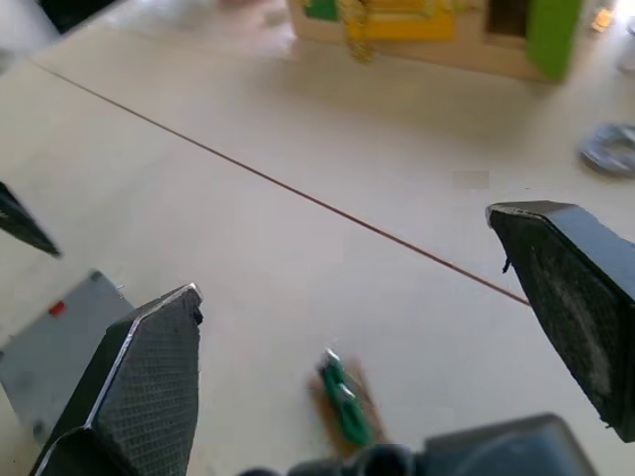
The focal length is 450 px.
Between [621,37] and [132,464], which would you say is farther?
[621,37]

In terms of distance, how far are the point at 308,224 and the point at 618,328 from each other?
0.256m

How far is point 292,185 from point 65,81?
0.397 m

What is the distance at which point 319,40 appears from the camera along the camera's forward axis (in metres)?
0.468

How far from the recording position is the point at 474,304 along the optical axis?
0.867ft

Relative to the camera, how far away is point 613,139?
0.306 meters

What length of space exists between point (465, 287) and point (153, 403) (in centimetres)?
23.1

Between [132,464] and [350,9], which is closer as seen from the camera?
[132,464]

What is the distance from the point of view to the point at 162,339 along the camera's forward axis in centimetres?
8.4

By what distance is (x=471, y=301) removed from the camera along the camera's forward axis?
26.6 centimetres

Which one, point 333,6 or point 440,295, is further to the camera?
point 333,6

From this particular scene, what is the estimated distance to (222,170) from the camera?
0.358 m

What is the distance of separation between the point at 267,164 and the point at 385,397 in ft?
0.666

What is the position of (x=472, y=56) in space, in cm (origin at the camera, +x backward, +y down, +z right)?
(-38.1, -15.4, 13.1)

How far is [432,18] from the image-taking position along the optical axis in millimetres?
376

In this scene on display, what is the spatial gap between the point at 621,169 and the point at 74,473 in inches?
13.38

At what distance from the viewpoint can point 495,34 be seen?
0.359 meters

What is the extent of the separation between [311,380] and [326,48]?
13.62 inches

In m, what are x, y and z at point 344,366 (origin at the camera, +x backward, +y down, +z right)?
(-0.243, 0.070, 0.015)

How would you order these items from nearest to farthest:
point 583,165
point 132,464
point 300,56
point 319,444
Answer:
point 132,464
point 319,444
point 583,165
point 300,56

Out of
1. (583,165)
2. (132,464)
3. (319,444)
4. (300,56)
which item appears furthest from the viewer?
(300,56)

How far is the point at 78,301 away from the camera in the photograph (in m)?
0.255

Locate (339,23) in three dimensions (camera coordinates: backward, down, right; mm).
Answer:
(-438, -210, 21)
